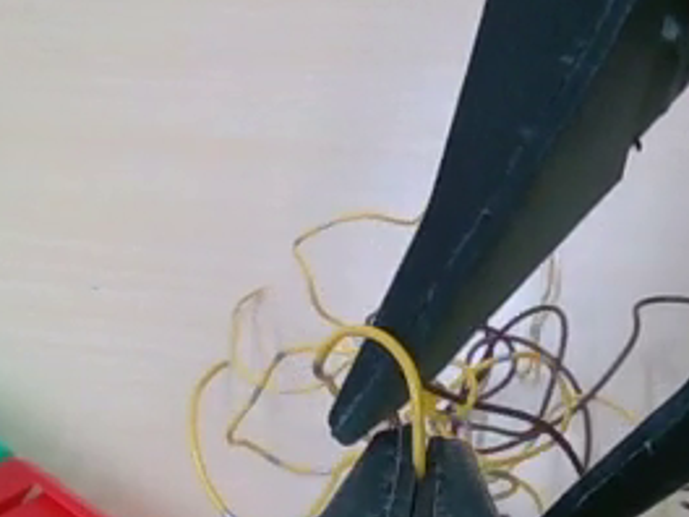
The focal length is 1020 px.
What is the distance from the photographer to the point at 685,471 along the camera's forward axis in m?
0.117

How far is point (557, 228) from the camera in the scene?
137mm

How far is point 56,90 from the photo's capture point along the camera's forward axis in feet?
1.391

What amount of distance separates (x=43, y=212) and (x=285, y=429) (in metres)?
0.131

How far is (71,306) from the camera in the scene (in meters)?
0.391

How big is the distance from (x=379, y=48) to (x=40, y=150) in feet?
0.452

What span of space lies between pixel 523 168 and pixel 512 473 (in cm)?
22.6

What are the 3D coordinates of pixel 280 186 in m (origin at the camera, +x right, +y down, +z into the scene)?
(-0.023, -0.026, 0.388)

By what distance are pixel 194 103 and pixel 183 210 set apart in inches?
1.74

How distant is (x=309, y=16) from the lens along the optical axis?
1.346 feet

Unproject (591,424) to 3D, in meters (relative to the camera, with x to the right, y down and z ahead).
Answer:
(0.083, 0.055, 0.332)

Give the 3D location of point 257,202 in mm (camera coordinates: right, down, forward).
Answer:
(-31, -20, 388)

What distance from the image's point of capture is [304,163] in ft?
1.278

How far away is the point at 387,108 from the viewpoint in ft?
1.278

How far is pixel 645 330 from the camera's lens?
0.339m

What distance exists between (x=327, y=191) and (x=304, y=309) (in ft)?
0.149

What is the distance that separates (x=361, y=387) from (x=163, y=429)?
0.776ft

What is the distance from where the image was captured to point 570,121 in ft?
0.369
